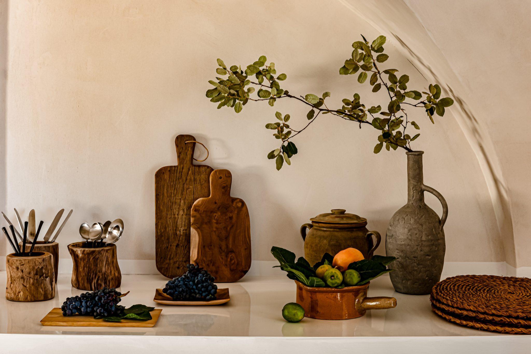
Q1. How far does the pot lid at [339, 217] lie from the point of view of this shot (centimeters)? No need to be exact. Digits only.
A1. 197

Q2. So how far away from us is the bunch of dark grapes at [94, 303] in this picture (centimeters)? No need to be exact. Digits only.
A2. 171

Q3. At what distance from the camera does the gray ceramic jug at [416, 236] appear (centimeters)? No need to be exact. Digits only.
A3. 186

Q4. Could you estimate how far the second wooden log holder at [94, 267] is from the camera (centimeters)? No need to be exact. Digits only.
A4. 196

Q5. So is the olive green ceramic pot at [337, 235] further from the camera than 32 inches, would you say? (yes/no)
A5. yes

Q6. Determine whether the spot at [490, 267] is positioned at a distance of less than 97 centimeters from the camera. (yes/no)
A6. no

